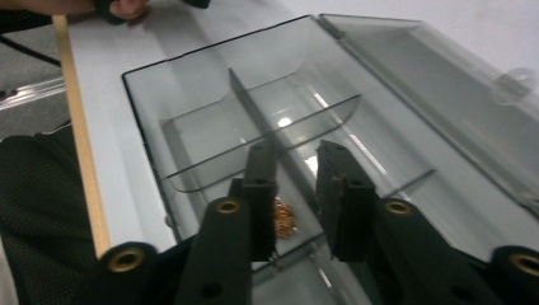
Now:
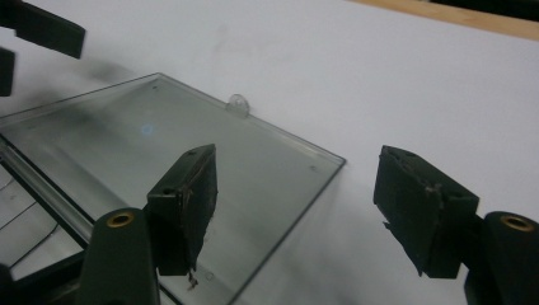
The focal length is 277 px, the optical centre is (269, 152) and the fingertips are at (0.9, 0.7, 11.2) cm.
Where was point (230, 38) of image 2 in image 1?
[494, 9]
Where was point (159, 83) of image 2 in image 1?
[421, 31]
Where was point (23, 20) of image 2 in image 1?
out of view
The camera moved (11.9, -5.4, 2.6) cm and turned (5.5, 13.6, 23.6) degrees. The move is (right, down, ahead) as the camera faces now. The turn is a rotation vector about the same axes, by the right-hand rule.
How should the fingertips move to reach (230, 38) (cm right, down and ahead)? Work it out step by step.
In image 1: (494, 9)
Lens distortion: small
With the camera's turn undone = (494, 9) rotated by (-5.5, -13.6, -23.6) degrees = (339, 2)
Disparity in x = 339 - 230 = 109 px
Pixels from centre = 339 - 269 = 70 px
Depth = (focal length * move right - pixels from centre * move ahead) / disparity = (277 * 11.9 - 70 * 2.6) / 109 = (3296.3 - 182) / 109 = 3114.3 / 109 = 28.6 cm
Right of the camera = (x - centre x) * depth / focal length = (230 - 269) * 28.6 / 277 = -4.0 cm
Down from the camera = (y - centre y) * depth / focal length = (38 - 152) * 28.6 / 277 = -11.8 cm
Offset = (right, down, depth) - fingertips = (-4.0, -11.8, 28.6) - (0.9, 0.7, 11.2) = (-4.9, -12.5, 17.4) cm
Between the fingers? no
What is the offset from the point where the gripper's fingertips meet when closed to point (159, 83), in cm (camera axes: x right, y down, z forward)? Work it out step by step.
In image 1: (421, 31)
Lens distortion: small
With the camera's turn undone = (421, 31) rotated by (-5.5, -13.6, -23.6) degrees = (294, 36)
Disparity in x = 294 - 159 = 135 px
Pixels from centre = 294 - 269 = 25 px
Depth = (focal length * move right - pixels from centre * move ahead) / disparity = (277 * 11.9 - 25 * 2.6) / 135 = (3296.3 - 65) / 135 = 3231.3 / 135 = 23.9 cm
Right of the camera = (x - centre x) * depth / focal length = (159 - 269) * 23.9 / 277 = -9.5 cm
Down from the camera = (y - centre y) * depth / focal length = (83 - 152) * 23.9 / 277 = -6.0 cm
Offset = (right, down, depth) - fingertips = (-9.5, -6.0, 23.9) - (0.9, 0.7, 11.2) = (-10.4, -6.7, 12.7) cm
Between the fingers? no
